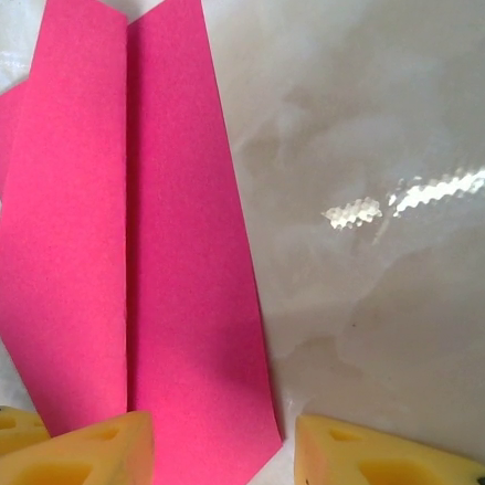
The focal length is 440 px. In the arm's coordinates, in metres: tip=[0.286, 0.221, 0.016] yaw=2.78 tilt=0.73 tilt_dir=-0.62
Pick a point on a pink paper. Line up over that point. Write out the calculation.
Pink paper: at (50, 232)
Going straight down, the gripper lands at: (248, 415)
Error right in the picture ≈ -0.064 m
Error up in the picture ≈ 0.036 m
Picture right, in the arm's axes = (cos(yaw), sin(yaw)) = (cos(2.78), sin(2.78)) = (-0.935, 0.354)
Picture up, in the arm's axes = (-sin(yaw), cos(yaw)) = (-0.354, -0.935)
Move = error right × picture right + error up × picture up = -0.064 × (-0.935, 0.354) + 0.036 × (-0.354, -0.935) = (0.047, -0.056) m
Goal = tip + move = (0.286, 0.221) + (0.047, -0.056) = (0.333, 0.165) m
Length of the move = √(0.047² + (-0.056)²) = 0.073 m
Lined up to begin with (within 0.02 m)? 0.073 ≥ 0.02, so no
